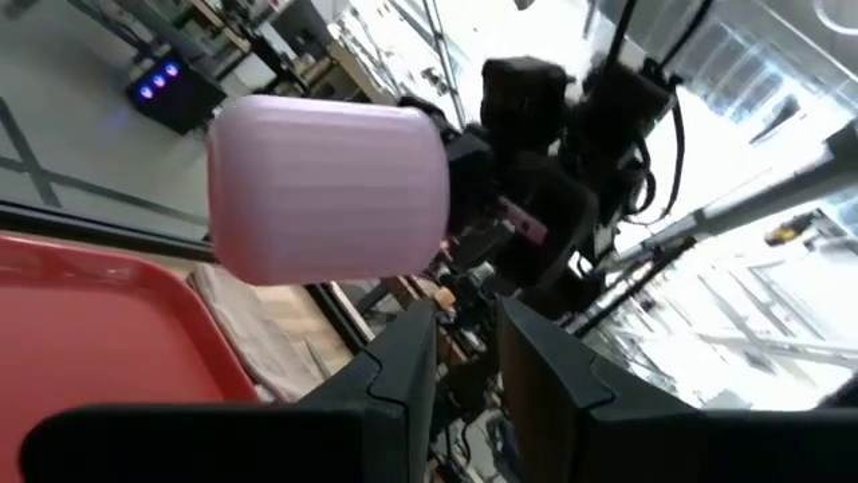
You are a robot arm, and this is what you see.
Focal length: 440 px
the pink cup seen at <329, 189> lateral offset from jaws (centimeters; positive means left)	5
